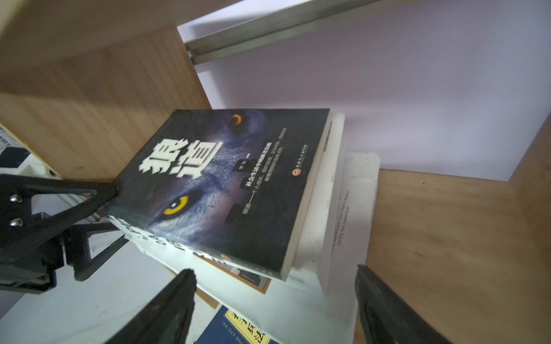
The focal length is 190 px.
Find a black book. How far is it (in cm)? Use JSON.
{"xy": [215, 185], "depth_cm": 15.8}
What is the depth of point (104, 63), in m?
0.19
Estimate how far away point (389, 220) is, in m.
0.20
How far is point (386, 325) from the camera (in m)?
0.07
